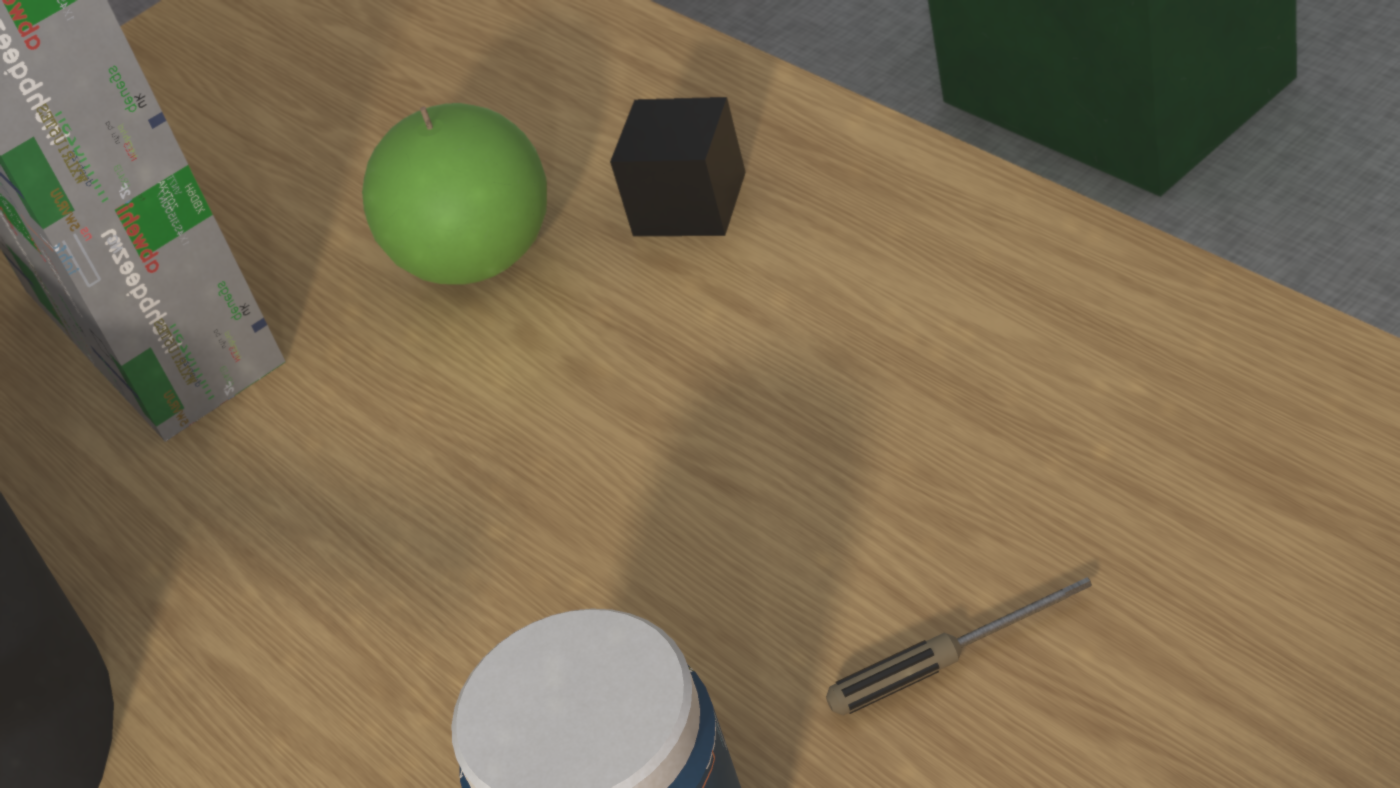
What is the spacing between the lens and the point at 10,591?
677mm

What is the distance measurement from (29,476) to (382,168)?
0.199 meters

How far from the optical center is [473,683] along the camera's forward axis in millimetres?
592

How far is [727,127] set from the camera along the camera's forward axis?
86.8 centimetres

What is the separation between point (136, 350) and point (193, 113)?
0.241 metres

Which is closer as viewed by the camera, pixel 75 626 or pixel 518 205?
pixel 75 626

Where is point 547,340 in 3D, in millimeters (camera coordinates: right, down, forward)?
(-64, -22, 845)

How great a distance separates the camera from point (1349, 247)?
1718 millimetres

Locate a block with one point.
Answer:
(678, 167)

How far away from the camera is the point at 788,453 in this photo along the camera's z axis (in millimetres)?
770

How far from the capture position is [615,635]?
0.594 meters

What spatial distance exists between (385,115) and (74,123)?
0.248m

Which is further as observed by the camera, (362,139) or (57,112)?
(362,139)

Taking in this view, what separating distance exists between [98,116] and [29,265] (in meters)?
0.138

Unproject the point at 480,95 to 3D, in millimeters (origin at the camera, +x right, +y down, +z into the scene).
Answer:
(-107, -145, 982)

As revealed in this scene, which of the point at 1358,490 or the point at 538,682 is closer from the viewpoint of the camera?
the point at 538,682

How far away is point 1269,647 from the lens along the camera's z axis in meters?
0.663

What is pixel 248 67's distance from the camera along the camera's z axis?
104.3cm
